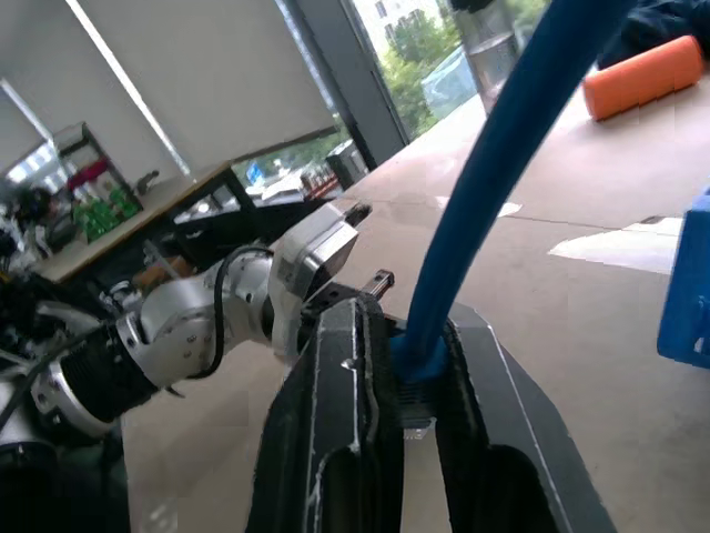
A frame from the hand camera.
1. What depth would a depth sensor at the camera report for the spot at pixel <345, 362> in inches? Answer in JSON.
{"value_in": 2.7}
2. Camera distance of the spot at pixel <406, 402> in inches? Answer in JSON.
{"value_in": 3.0}
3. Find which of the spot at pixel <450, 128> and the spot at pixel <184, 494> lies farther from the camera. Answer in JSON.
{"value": "spot at pixel <450, 128>"}
